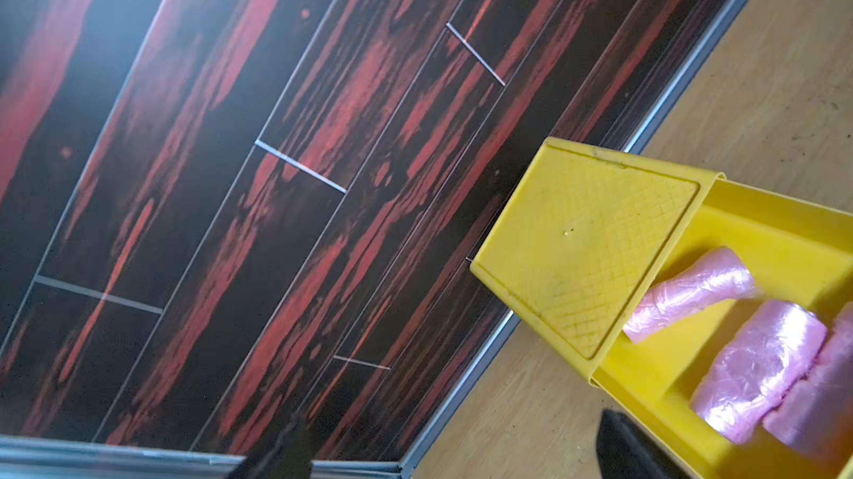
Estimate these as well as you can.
The lateral offset of the pink roll seen at [768, 355] from the gripper fingertips is 8.7 in to the right.
Relative to the camera, the pink roll seen at [768, 355] sits at a depth of 9.6 in.
